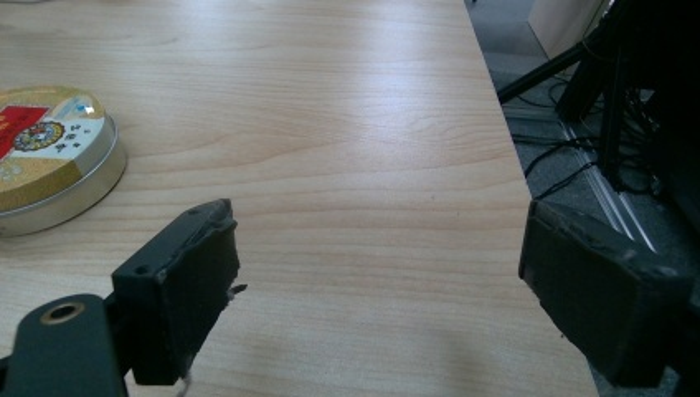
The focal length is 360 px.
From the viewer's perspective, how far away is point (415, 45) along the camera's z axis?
253 mm

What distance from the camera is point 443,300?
0.412 feet

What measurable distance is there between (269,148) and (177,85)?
8.3 centimetres

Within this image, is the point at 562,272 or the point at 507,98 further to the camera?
the point at 507,98

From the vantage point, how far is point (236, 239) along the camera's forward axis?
13.9 cm

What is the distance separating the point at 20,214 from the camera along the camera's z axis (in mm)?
129

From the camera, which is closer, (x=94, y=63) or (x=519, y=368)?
(x=519, y=368)

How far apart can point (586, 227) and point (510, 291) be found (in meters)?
0.061

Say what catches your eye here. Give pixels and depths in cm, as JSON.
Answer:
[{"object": "little round tin", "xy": [50, 156], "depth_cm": 13.3}]

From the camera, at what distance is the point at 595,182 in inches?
41.31

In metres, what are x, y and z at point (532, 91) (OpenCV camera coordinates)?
(0.740, -0.429, 1.443)

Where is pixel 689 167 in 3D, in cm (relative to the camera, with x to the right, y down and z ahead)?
(89.0, -7.9, 93.4)

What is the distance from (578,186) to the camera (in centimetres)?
107.3

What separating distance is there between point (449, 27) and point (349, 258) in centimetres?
22.4

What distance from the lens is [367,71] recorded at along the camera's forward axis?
0.227 meters

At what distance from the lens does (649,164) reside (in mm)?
1025

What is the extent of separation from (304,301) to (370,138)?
0.304ft

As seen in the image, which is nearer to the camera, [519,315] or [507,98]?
[519,315]
